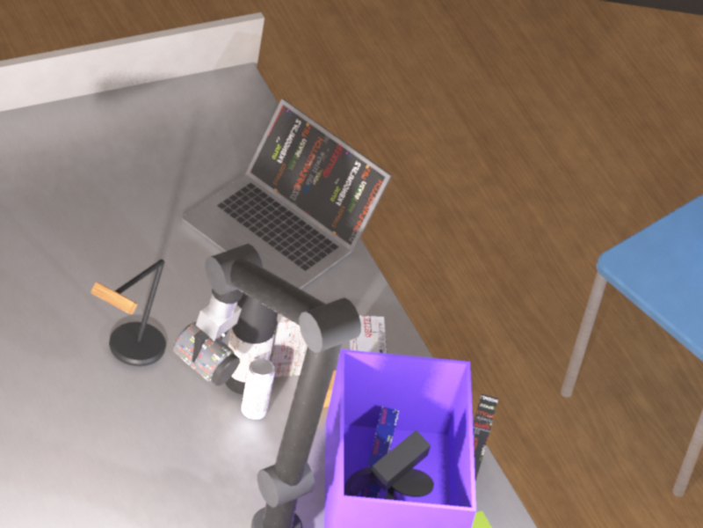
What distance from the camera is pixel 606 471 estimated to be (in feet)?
19.775

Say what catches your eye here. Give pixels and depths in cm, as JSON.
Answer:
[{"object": "jar", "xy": [209, 356], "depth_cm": 491.2}, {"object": "coaster", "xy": [414, 484], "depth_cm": 489.4}]

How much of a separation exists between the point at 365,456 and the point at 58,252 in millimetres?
821

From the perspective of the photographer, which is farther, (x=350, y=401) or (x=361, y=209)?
(x=361, y=209)

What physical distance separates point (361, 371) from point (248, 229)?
1.946ft

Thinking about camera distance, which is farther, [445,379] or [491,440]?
[491,440]

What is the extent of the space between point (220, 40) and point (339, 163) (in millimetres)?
511

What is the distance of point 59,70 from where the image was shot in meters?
5.659

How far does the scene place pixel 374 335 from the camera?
525.9 centimetres

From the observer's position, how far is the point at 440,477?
510.4 cm

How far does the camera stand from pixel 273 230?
18.091 feet

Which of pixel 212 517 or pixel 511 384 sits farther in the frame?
pixel 511 384

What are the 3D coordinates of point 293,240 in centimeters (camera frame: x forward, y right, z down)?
(550.0, -12.7, -5.1)

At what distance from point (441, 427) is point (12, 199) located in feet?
3.542

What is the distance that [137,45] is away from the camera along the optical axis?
18.725ft

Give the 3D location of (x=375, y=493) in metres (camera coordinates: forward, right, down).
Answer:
(5.008, 0.048, 0.453)

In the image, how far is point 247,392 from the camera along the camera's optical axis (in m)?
5.097

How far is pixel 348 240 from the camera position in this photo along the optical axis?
18.064 feet
